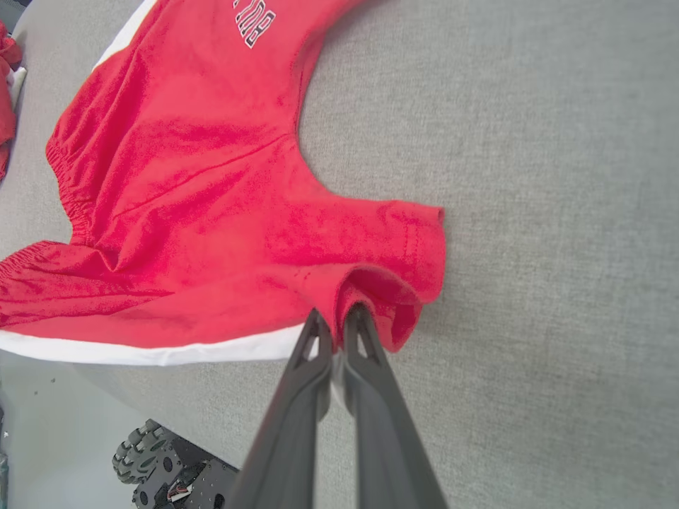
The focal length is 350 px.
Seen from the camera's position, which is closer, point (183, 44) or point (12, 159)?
point (183, 44)

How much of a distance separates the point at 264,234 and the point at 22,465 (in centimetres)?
153.0

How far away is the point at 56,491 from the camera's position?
96.2 centimetres

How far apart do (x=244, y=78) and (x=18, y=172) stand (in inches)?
14.64

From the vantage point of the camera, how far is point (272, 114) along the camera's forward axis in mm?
194

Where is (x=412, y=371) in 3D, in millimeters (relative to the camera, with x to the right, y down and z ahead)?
(33, 53, 159)

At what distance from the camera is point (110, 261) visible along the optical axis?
9.36 inches

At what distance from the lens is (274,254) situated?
181 millimetres

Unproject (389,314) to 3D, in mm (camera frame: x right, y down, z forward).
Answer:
(21, 26, 149)

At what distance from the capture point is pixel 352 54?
0.180 meters

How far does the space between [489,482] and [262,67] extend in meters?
0.237

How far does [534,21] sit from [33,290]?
310mm

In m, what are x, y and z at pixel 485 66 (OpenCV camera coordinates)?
(0.063, -0.081, 0.150)

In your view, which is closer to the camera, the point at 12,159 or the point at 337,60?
the point at 337,60

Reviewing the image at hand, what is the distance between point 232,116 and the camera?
0.663 ft

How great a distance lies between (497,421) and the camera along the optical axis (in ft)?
0.469

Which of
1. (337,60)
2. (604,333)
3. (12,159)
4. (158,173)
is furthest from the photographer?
(12,159)

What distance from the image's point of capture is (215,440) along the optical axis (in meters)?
0.221

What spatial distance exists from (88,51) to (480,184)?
404mm

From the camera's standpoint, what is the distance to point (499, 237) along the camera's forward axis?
0.143 meters

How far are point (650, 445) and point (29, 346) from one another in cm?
29.5

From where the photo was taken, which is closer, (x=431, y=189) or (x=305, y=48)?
(x=431, y=189)

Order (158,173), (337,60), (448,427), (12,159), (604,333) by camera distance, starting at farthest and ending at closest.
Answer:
1. (12,159)
2. (158,173)
3. (337,60)
4. (448,427)
5. (604,333)
